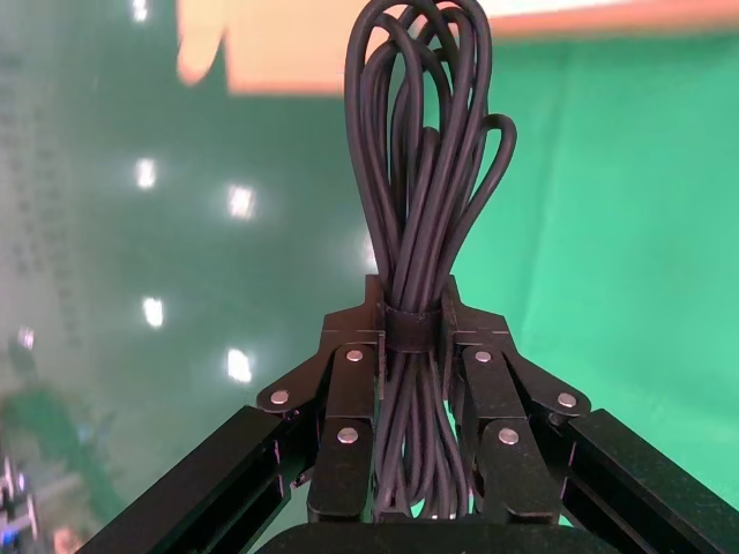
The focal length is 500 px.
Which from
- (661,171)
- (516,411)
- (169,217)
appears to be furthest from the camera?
(169,217)

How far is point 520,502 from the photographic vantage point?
0.255ft

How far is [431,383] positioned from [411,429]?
0.016 m

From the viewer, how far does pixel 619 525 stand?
3.51 inches

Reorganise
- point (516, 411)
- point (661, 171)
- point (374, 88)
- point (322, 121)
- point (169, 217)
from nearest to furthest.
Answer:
point (516, 411) < point (374, 88) < point (661, 171) < point (322, 121) < point (169, 217)

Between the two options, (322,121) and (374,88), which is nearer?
(374,88)

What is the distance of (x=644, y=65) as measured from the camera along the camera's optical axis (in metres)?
0.273

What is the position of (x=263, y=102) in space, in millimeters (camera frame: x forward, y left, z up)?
(459, 95, 158)

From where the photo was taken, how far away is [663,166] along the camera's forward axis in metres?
0.279

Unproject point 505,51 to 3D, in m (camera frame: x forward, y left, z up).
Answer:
(0.318, -0.087, 0.144)

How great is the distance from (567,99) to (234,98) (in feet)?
1.027

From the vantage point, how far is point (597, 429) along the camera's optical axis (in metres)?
0.097

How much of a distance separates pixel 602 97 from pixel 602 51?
0.025 metres

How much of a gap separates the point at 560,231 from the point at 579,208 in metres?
0.019

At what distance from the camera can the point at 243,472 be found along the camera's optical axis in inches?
3.59

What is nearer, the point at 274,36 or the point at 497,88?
the point at 497,88

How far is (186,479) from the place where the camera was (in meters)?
0.086

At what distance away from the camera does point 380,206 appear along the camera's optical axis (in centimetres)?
14.9

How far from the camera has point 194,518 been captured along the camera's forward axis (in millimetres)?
80

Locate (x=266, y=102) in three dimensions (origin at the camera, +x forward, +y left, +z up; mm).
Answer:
(458, 93, 158)

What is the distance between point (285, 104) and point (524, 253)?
0.245m

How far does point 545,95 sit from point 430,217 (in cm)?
21.6

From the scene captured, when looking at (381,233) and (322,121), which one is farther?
(322,121)
